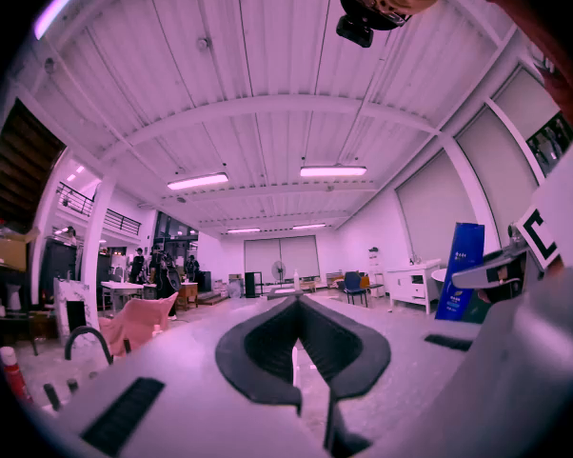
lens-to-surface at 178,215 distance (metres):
3.76
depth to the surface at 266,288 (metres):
5.57
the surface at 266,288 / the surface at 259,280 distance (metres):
0.46
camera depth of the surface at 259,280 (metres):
5.64
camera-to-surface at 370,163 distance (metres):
2.46
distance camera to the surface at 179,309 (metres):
3.33
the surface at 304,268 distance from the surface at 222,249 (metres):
3.53
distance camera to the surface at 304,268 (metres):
5.68
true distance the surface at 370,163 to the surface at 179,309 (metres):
6.09
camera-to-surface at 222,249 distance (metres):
5.87
